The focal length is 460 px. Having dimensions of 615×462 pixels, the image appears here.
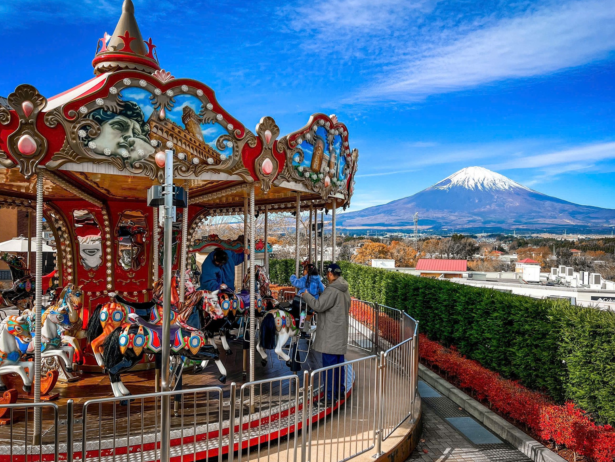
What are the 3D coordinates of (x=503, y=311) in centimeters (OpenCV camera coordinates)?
(342, 140, 793)

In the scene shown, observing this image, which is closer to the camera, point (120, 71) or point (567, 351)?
point (120, 71)

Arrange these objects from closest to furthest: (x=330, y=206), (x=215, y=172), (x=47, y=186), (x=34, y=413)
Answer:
(x=34, y=413) < (x=215, y=172) < (x=47, y=186) < (x=330, y=206)

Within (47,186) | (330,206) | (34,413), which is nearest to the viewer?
(34,413)

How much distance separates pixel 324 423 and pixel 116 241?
14.8 feet

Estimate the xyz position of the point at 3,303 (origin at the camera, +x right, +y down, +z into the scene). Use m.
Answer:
(-7.61, 1.81, 11.65)

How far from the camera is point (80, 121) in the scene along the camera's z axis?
4.85 metres

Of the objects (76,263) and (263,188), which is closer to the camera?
(263,188)

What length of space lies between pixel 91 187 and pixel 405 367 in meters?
5.28

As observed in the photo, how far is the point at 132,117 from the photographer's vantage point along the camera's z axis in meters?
5.04

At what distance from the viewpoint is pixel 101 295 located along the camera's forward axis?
298 inches

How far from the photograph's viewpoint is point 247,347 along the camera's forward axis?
296 inches

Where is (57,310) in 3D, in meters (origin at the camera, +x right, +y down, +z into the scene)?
(-3.42, 1.08, 6.34)

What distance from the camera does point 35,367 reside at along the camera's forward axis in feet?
16.0

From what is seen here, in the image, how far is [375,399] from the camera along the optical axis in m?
5.22

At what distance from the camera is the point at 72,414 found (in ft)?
11.2

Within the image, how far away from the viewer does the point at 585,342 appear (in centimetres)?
585

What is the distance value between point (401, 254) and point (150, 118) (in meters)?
63.9

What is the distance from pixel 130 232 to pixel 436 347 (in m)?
6.54

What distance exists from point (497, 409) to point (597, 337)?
1.94 m

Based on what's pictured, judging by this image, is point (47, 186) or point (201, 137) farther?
point (47, 186)

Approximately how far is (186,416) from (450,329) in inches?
253

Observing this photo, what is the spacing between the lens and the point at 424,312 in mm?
11345
